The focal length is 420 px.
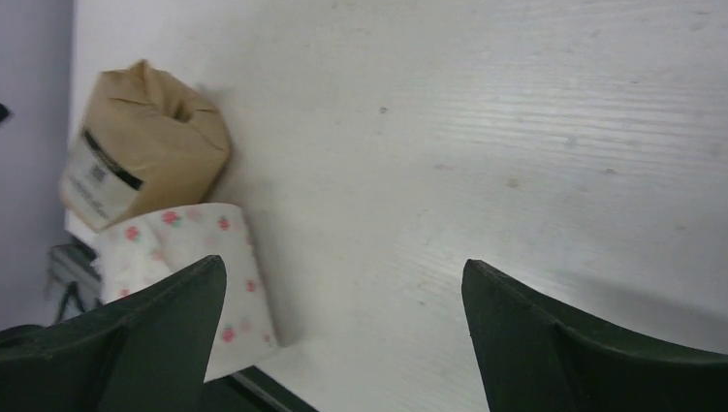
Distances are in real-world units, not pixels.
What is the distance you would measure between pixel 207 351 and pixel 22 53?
652 mm

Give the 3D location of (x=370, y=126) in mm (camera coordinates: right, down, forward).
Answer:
(4, -51, 274)

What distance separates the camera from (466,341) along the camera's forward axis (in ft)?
0.779

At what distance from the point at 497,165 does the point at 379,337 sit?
0.133 metres

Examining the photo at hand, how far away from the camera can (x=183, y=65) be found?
404mm

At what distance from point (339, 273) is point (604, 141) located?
17.8cm

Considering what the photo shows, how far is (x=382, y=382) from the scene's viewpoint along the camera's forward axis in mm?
273

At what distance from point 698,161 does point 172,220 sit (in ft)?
0.931

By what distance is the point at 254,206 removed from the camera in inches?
13.60

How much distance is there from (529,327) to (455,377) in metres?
0.164

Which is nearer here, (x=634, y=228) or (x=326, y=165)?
(x=634, y=228)

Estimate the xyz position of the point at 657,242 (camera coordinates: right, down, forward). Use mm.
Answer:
(127, 16, 184)

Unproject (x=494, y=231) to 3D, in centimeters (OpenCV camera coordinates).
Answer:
(7.0, 1.4, 22.7)

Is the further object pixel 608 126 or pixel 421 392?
pixel 421 392

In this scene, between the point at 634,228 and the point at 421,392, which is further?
the point at 421,392

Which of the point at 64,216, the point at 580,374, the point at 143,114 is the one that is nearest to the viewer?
the point at 580,374

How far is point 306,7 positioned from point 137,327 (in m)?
0.278

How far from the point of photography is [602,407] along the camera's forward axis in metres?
0.068

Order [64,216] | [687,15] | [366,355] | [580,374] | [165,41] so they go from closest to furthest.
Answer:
[580,374] < [687,15] < [366,355] < [165,41] < [64,216]

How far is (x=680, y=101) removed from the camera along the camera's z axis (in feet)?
0.587

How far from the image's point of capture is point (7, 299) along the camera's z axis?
23.67 inches

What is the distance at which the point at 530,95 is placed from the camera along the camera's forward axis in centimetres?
21.4

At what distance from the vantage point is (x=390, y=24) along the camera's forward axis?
26.3 centimetres
